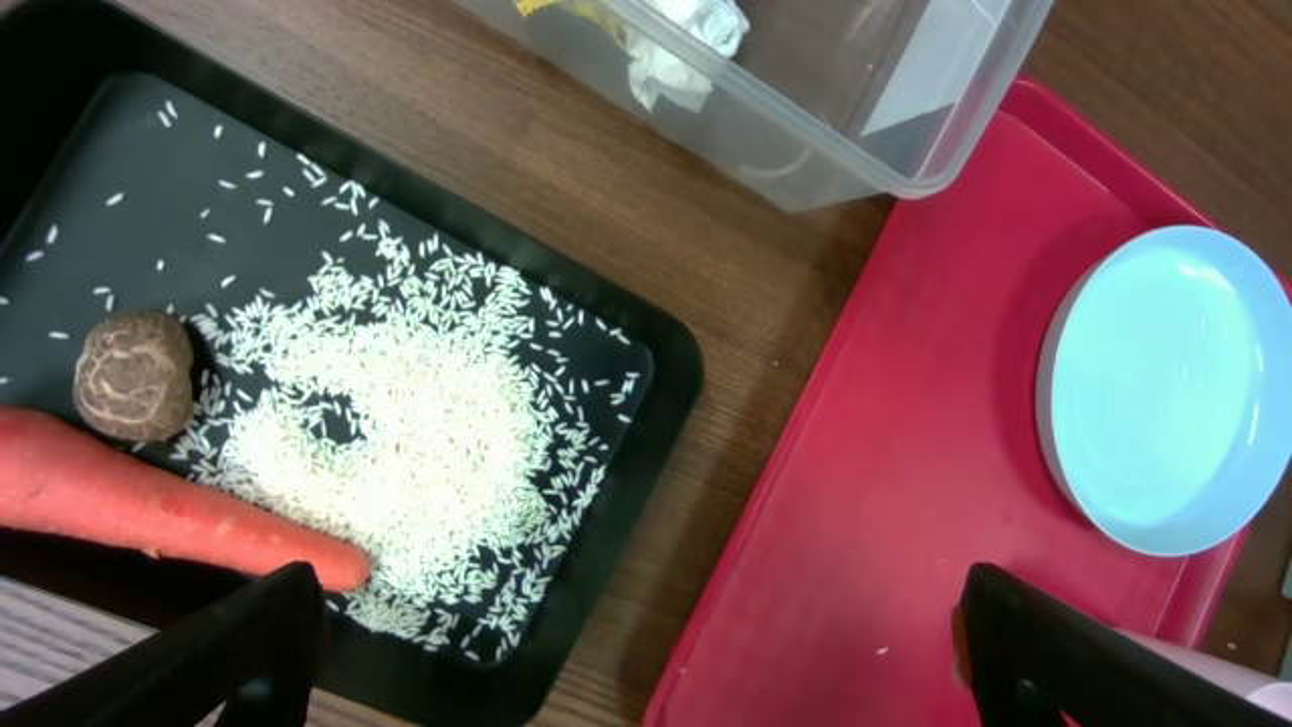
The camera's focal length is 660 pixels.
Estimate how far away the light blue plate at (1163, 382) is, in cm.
37.6
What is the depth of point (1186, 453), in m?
0.388
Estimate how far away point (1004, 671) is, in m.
0.084
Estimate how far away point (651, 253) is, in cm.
30.8
